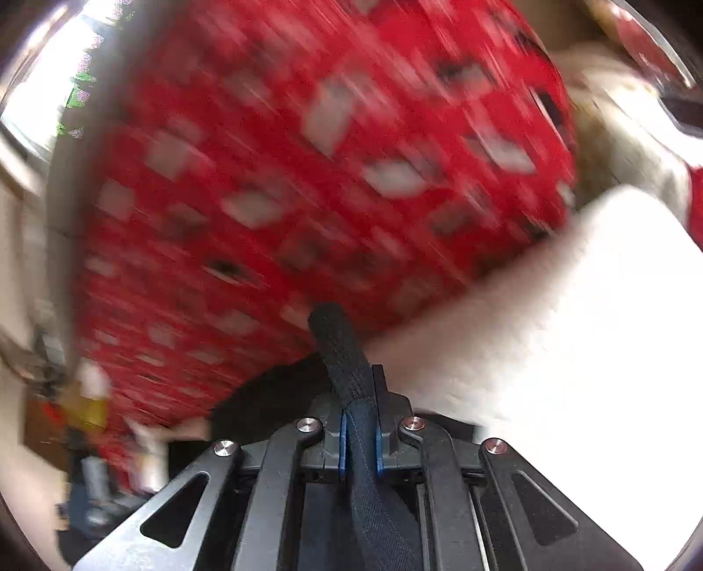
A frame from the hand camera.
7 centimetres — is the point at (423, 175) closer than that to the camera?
no
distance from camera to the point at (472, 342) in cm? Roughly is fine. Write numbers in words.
twenty-one centimetres
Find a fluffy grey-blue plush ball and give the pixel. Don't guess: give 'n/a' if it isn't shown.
n/a
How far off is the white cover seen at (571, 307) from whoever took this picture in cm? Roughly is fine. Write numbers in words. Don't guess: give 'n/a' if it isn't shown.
sixteen centimetres
